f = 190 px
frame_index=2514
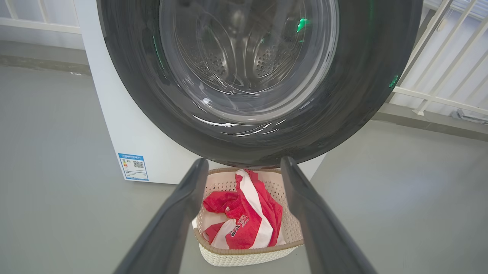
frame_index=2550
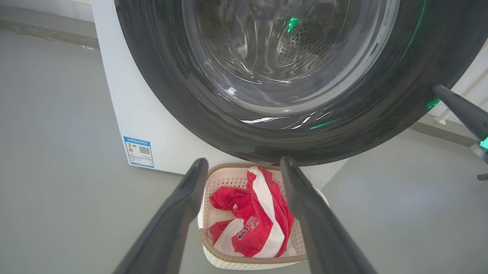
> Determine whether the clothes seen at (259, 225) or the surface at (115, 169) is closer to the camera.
The clothes seen at (259, 225)
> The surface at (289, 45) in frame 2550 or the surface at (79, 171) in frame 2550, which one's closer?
The surface at (289, 45) in frame 2550
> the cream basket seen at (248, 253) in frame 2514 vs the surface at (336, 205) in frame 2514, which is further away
The surface at (336, 205) in frame 2514
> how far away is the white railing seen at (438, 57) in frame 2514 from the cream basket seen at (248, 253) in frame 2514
184 cm
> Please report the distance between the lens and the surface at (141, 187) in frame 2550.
54 cm
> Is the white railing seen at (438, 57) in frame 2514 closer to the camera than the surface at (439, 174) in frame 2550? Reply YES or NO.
NO
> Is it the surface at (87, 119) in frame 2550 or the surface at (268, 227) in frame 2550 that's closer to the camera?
The surface at (268, 227) in frame 2550
